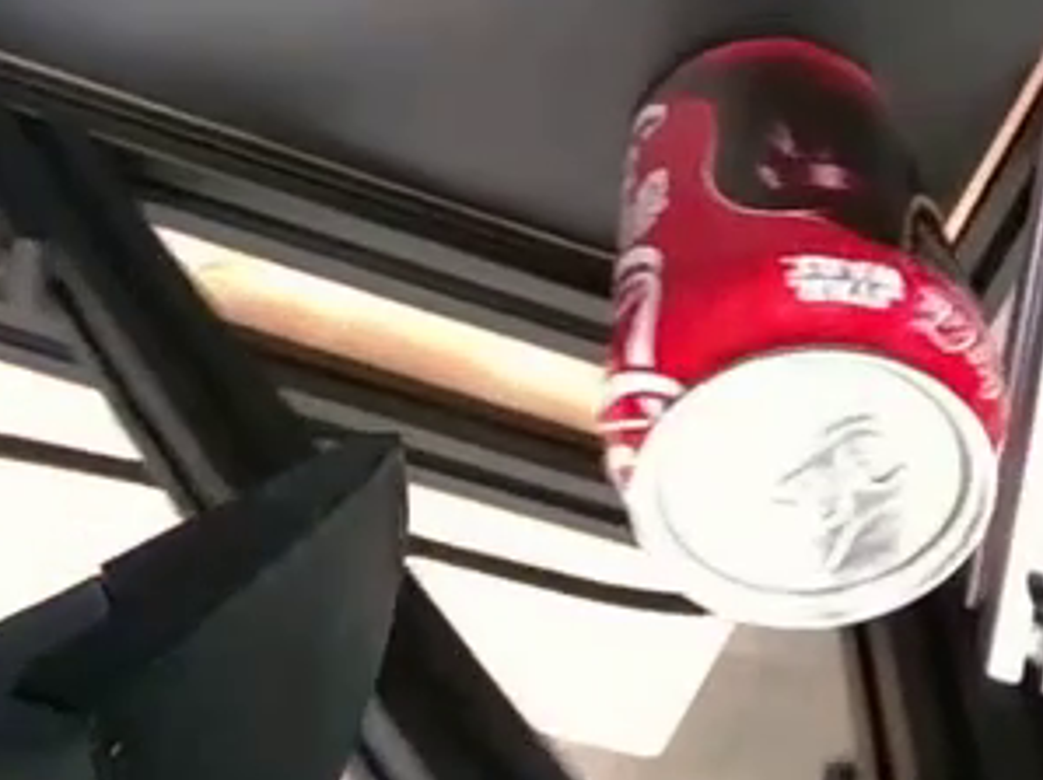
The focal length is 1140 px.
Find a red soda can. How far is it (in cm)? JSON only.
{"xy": [806, 372], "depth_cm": 16.9}
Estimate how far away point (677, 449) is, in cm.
17.7
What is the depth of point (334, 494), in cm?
8.8
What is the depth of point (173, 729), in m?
0.07
